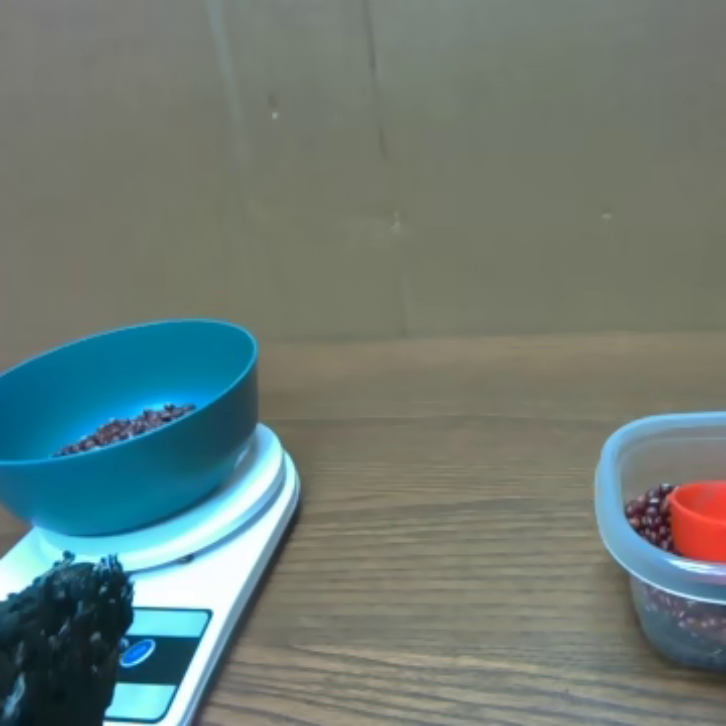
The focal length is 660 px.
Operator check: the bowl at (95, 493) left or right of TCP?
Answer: Left, that's it.
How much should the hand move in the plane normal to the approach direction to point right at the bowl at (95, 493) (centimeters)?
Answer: The alignment correction needed for the bowl at (95, 493) in the gripper frame is 17 cm to the left and 12 cm down.
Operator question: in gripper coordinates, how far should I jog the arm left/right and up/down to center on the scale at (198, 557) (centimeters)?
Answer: Move 14 cm to the left and 17 cm down.
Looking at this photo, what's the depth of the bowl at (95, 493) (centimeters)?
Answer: 32 cm or so.
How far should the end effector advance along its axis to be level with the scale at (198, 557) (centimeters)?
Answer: 20 cm forward.
